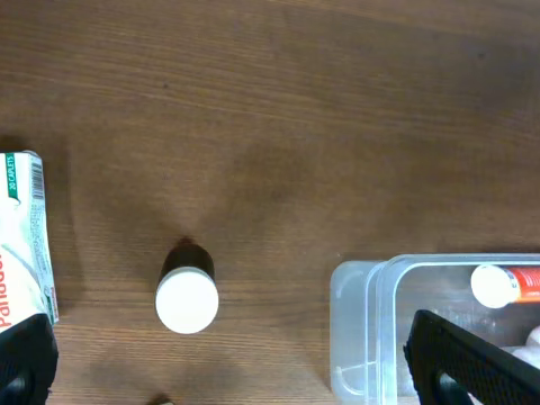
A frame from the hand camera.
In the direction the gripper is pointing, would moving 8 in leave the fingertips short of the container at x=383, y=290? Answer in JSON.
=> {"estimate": false}
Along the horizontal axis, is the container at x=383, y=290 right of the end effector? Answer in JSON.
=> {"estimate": true}
